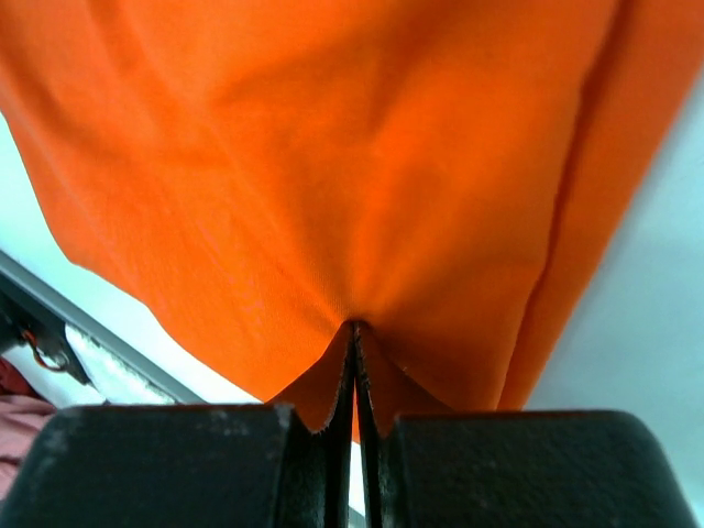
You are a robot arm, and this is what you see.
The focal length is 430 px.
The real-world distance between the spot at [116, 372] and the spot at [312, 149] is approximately 28.4 cm.
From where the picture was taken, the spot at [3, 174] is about 26.0 cm away.
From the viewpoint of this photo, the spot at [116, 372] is 31.8 cm away.
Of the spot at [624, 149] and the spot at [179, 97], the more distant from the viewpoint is the spot at [179, 97].
